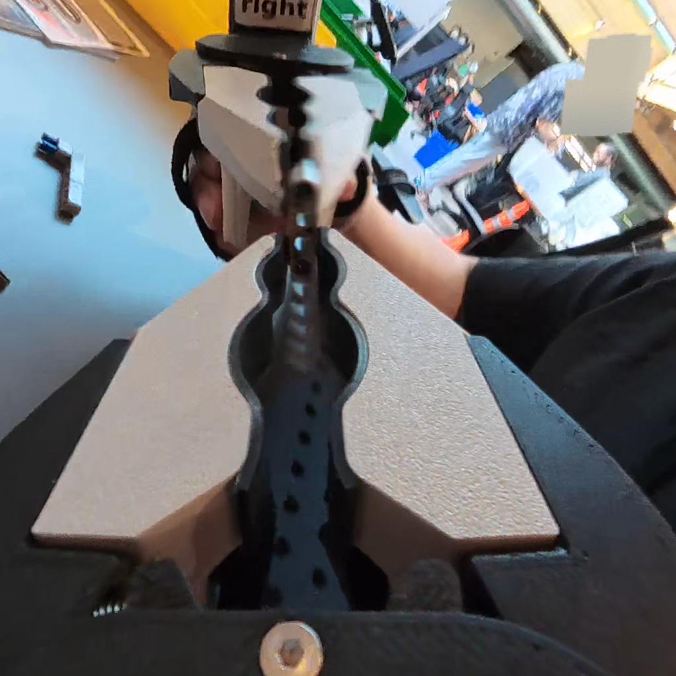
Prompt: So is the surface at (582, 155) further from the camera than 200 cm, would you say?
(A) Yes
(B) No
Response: (A)

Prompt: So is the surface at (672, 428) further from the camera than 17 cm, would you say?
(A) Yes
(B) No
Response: (A)

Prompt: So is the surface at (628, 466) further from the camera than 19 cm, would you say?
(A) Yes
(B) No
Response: (A)

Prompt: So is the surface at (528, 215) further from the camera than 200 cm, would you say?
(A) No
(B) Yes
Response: (B)

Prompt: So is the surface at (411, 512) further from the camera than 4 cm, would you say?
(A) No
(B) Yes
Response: (B)

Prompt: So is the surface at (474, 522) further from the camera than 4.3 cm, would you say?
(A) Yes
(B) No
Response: (A)

